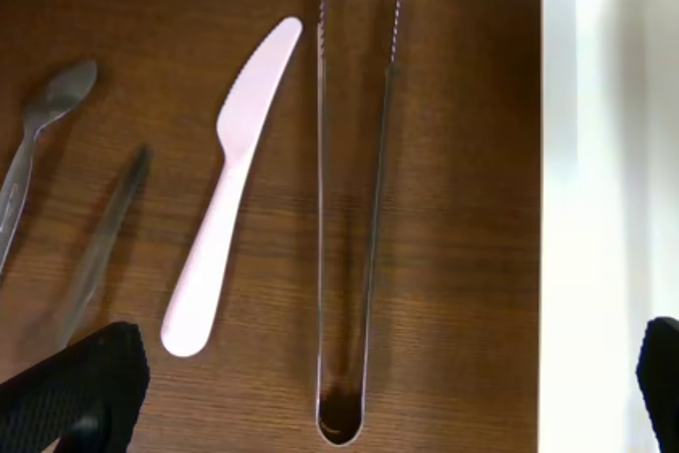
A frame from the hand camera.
1. Checking alignment with the white plastic knife at pixel 226,213: does the arm go left or right? Answer in a sentence.
To center on the white plastic knife at pixel 226,213, the arm must translate left.
2. Measure the sideways offset of the metal spoon at pixel 21,176 from the jaws. Measure in metres. Answer in a sentence.
I need to move sideways to line up with the metal spoon at pixel 21,176, and the move is 0.177 m left.
3. Along the line the hand is pointing, how far ahead of the fingertips does the white plastic knife at pixel 226,213 lie? Measure in metres. Answer in a sentence.
Counting only the direction the gripper points, the white plastic knife at pixel 226,213 is ahead of the jaw tips by 0.144 m.
4. Give the along-axis distance from the fingertip plane to the metal spoon at pixel 21,176. Measure in metres. Answer in a sentence.
Projected onto the approach axis, the distance from the fingertips to the metal spoon at pixel 21,176 comes to 0.147 m.
